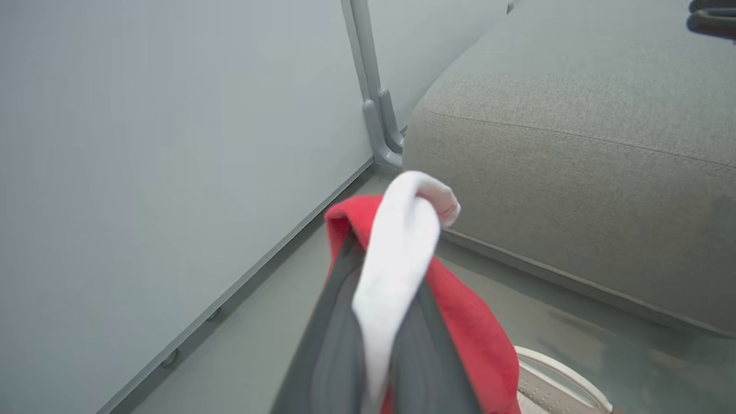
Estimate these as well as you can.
Between the spot at <358, 180> and the spot at <222, 192>, which is nearer the lens?
[A] the spot at <358, 180>
[B] the spot at <222, 192>

[B] the spot at <222, 192>

For this image, is the camera closer to the spot at <131, 100> or not, when compared with the spot at <413, 150>?
[A] No
[B] Yes

[B] Yes

Distance between the spot at <222, 192> and the spot at <413, 150> please
[A] 192 mm
[B] 341 mm

[B] 341 mm

please estimate depth for the spot at <556, 121>
[A] 1555 mm
[B] 725 mm
[C] 338 mm
[D] 3333 mm

[C] 338 mm

